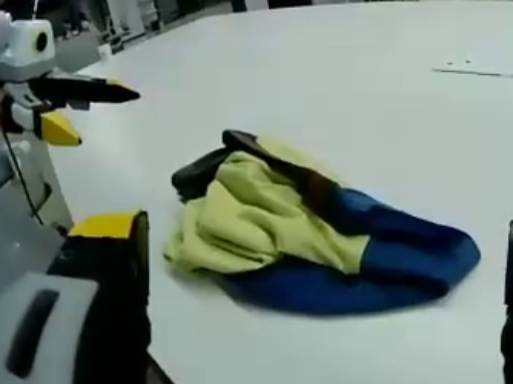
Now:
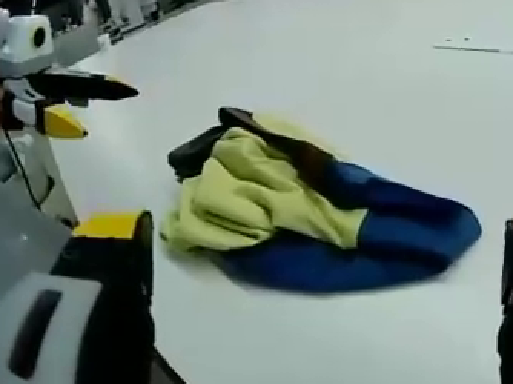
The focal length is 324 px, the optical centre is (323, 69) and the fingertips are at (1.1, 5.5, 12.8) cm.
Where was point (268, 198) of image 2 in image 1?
[272, 223]
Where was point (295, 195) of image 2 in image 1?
[299, 221]
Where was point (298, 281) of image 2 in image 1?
[301, 304]
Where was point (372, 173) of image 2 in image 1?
[375, 200]
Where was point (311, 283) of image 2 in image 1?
[313, 306]
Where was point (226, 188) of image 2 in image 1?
[230, 211]
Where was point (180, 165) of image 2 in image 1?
[184, 186]
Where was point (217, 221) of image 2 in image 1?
[222, 245]
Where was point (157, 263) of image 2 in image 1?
[155, 269]
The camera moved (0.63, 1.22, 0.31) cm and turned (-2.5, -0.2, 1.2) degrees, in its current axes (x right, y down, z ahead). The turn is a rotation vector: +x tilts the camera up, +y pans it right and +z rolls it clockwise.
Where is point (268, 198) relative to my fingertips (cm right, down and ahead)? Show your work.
In image 1: (272, 223)
Lens distortion: too large to triangulate
Estimated depth ≈ 23.9 cm
Right of the camera ≈ -4.4 cm
Down from the camera ≈ 10.2 cm
From the fingertips = (right, down, depth) - fingertips = (-4.4, 10.2, 23.9) - (1.1, 5.5, 12.8) = (-5.5, 4.7, 11.1) cm
Is that point where the fingertips would close? no
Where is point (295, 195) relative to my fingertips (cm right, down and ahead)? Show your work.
In image 1: (299, 221)
Lens distortion: too large to triangulate
Estimated depth ≈ 23.9 cm
Right of the camera ≈ -2.2 cm
Down from the camera ≈ 9.9 cm
From the fingertips = (right, down, depth) - fingertips = (-2.2, 9.9, 23.9) - (1.1, 5.5, 12.8) = (-3.3, 4.4, 11.1) cm
Is that point where the fingertips would close? no
